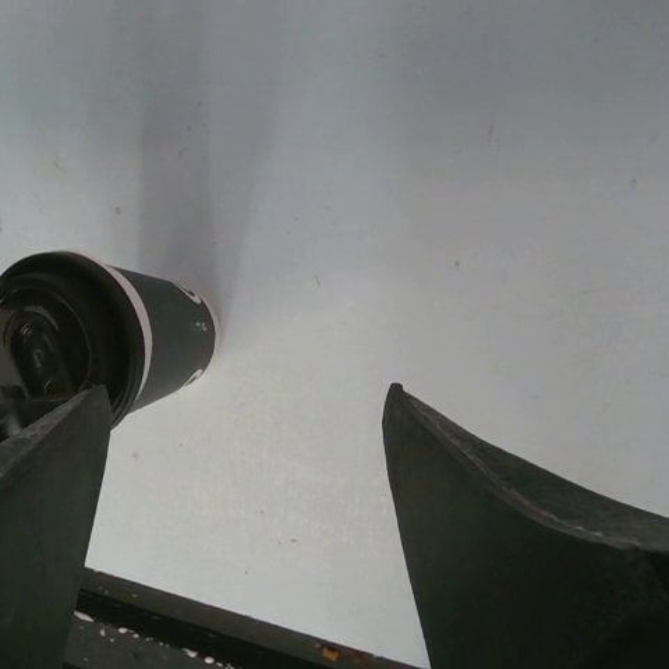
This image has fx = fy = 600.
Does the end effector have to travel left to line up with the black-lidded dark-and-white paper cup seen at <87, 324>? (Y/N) Y
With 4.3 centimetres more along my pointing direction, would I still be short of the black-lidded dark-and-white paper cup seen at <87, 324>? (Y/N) Y
